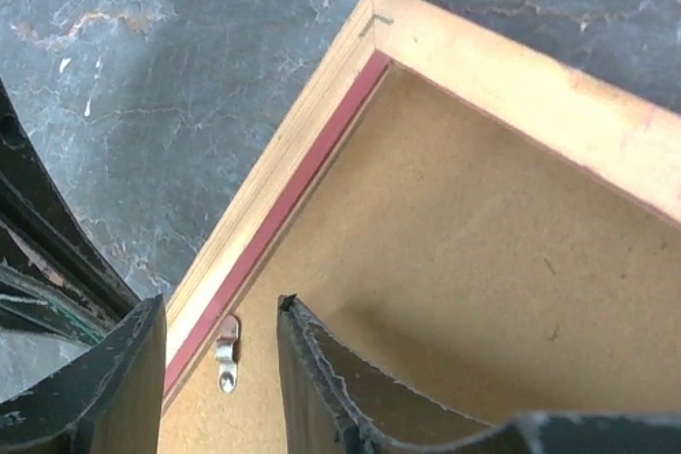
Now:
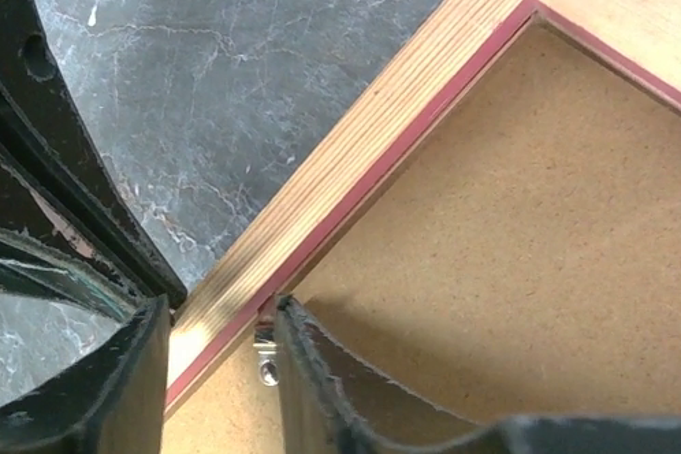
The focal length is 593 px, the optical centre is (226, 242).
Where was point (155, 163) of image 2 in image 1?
[137, 222]
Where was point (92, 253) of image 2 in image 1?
[63, 282]
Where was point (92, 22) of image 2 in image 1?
[87, 113]
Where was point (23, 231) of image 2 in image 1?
[3, 261]
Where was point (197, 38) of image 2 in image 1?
[165, 116]
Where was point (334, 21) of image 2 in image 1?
[263, 88]
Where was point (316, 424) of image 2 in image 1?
on the gripper
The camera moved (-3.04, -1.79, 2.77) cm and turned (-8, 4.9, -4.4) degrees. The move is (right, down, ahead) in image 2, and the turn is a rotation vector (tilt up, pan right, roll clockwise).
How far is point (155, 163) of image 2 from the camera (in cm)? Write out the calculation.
Same point in image 1: (137, 222)
Lens distortion: small
Without the rotation = (137, 222) rotated by (8, -4.9, 4.4) degrees = (88, 128)
Shift in x = 88 − 155 = -67 px
Pixels from centre = 88 − 226 = -138 px
Depth = (focal length × move right − pixels from centre × move ahead) / shift = (593 × (-3.04) − (-138) × 2.77) / (-67) = (-1802.72 − (-382.26)) / (-67) = -1420.46 / (-67) = 21.2 cm
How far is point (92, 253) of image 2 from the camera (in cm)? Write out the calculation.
Same point in image 1: (63, 282)
Lens distortion: small
Without the rotation = (63, 282) rotated by (8, -4.9, 4.4) degrees = (7, 184)
Shift in x = 7 − 92 = -85 px
Pixels from centre = 7 − 226 = -219 px
Depth = (focal length × move right − pixels from centre × move ahead) / shift = (593 × (-3.04) − (-219) × 2.77) / (-85) = (-1802.72 − (-606.63)) / (-85) = -1196.09 / (-85) = 14.1 cm
